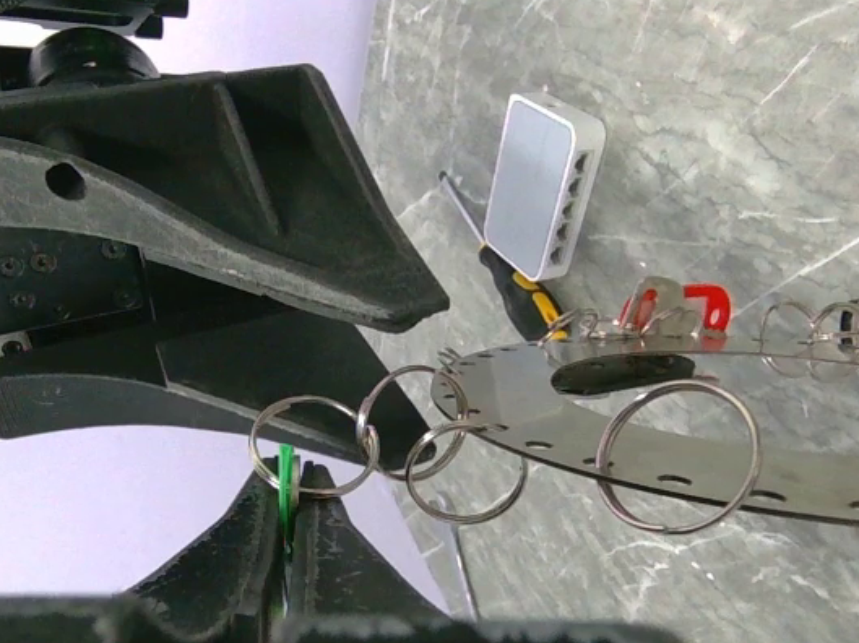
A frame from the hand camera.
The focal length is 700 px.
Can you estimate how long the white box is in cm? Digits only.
10.8

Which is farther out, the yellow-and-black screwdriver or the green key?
yellow-and-black screwdriver

